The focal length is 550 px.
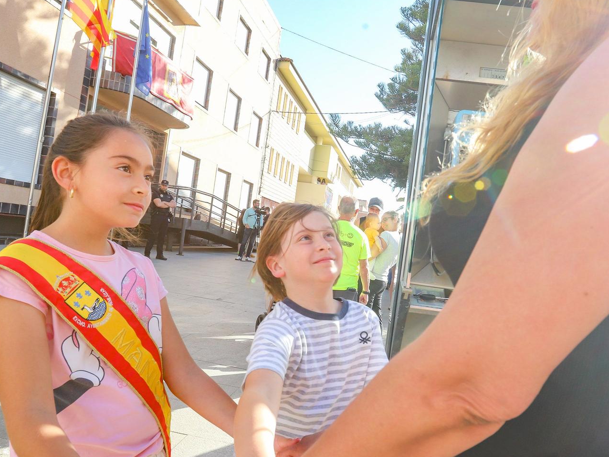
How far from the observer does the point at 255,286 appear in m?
12.7

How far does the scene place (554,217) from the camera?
1.77ft

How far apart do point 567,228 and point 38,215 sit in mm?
1868

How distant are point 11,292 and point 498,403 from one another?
123cm

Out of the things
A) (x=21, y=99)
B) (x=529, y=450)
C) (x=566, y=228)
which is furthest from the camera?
(x=21, y=99)

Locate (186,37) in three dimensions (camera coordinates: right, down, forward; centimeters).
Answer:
(-383, -629, 1874)

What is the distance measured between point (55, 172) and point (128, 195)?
0.26m

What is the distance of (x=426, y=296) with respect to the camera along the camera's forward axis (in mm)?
2874

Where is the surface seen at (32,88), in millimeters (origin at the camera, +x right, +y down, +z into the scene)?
(-6161, -3180, 13222)

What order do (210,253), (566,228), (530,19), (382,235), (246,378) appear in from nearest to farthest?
(566,228)
(530,19)
(246,378)
(382,235)
(210,253)

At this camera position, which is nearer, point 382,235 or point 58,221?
point 58,221

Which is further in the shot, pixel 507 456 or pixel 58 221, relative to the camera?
pixel 58 221

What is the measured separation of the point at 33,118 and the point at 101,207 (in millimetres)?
13169

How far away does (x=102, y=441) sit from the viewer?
1.49 metres

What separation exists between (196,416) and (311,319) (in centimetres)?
269

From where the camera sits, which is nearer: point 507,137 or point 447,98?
point 507,137

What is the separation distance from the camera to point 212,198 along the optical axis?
21.6m

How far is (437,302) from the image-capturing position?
276 centimetres

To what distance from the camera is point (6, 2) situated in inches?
474

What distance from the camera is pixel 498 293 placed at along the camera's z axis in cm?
55

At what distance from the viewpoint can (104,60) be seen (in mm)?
14823

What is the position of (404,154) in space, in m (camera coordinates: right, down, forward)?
(2.92, -2.15, 15.83)

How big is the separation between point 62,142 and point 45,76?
13.0m
